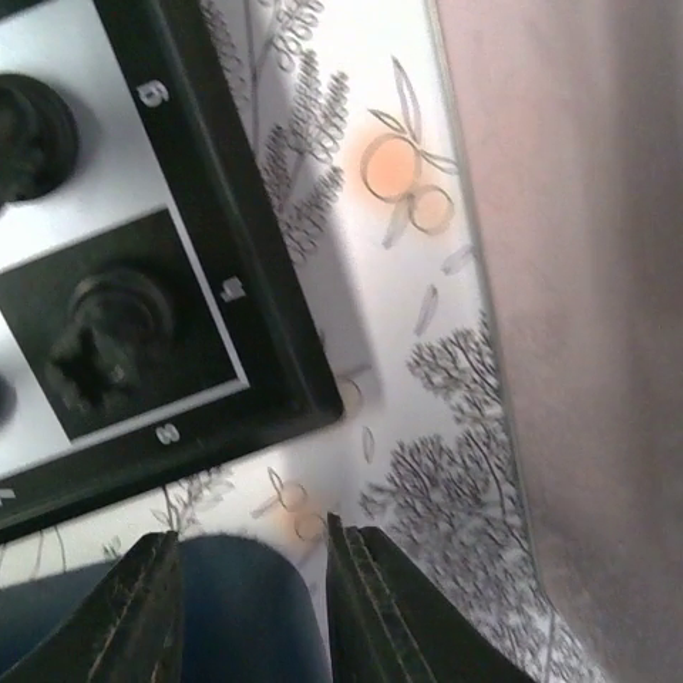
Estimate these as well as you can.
1. Is the black rook at (108, 335) left or right of the gripper, and by how much?
A) left 0.027 m
B) right 0.027 m
A
2. what's the forward distance to the black rook at (108, 335) from the fingertips along the gripper's axis
0.020 m
3. Up or down from the gripper's aim in the wrist cam: how far to the black rook at (108, 335)?
A) up 0.030 m
B) down 0.030 m
A
